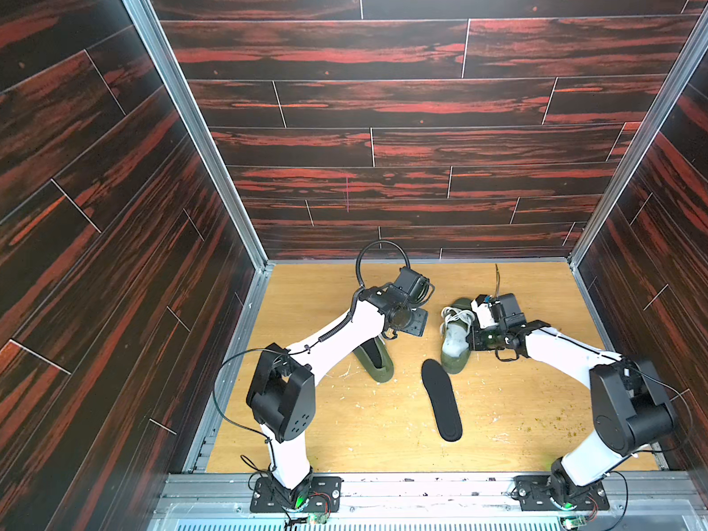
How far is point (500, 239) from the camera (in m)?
1.161
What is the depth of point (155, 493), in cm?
73.9
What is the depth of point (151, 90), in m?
0.745
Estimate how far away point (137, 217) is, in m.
0.686
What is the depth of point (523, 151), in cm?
92.0
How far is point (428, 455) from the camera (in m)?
0.811
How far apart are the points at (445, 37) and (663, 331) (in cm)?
87.8
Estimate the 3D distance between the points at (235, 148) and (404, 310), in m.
0.697
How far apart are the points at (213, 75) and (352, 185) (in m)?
0.415
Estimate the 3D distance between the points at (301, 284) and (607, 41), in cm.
107.7
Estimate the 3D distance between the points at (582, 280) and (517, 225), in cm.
34.8
